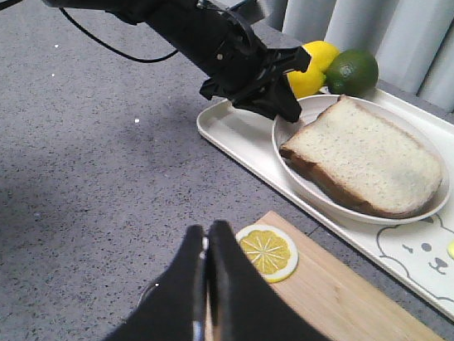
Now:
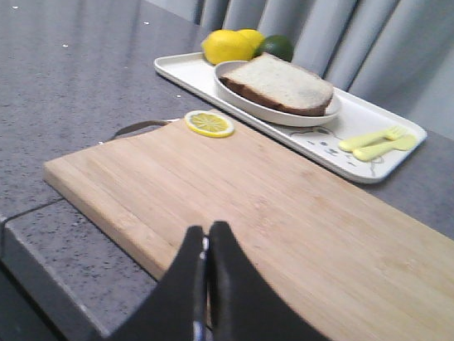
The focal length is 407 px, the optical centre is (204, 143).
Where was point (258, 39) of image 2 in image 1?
[329, 54]
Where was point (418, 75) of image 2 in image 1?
out of view
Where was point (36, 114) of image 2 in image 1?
[52, 257]
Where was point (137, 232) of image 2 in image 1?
out of view
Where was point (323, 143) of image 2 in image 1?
[425, 247]
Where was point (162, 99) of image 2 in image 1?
[207, 187]
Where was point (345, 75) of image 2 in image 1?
[451, 92]
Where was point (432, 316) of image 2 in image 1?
out of view
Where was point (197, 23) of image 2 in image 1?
hidden
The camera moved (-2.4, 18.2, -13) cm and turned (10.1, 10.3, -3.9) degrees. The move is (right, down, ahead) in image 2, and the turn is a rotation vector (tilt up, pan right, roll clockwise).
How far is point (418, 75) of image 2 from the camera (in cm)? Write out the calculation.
Match in image 1: out of view, so can't triangulate
Depth by eye ≈ 73.3 cm
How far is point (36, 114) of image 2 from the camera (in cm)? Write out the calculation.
Match in image 1: (52, 257)
Lens distortion: small
With the camera's turn undone = (52, 257) rotated by (-10.1, -10.3, 3.9) degrees = (-65, 340)
Shift in y = 340 - 114 = 226 px
Pixels from centre = 340 - 143 = 197 px
Depth = (focal length * move down - pixels from centre * move ahead) / shift = (407 * 18.2 - 197 * (-13)) / 226 = (7407.4 - (-2561)) / 226 = 9968.4 / 226 = 44.1 cm
